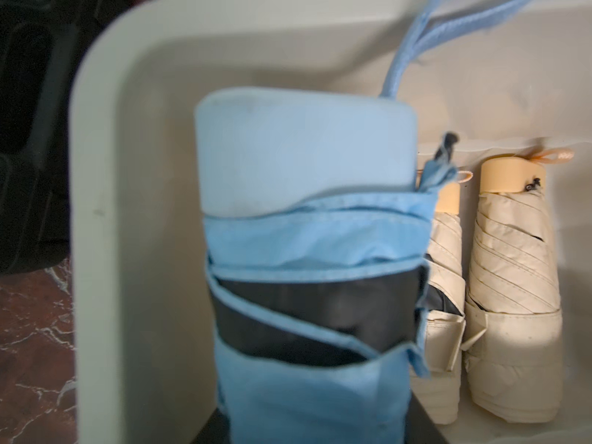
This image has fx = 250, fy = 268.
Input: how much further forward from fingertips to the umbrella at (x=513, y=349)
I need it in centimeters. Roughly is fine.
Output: Approximately 5 cm.
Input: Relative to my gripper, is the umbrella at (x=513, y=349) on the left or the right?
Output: Easy: right.
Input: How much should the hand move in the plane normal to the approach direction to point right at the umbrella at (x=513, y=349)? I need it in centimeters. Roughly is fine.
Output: Move 13 cm to the right and 5 cm down.
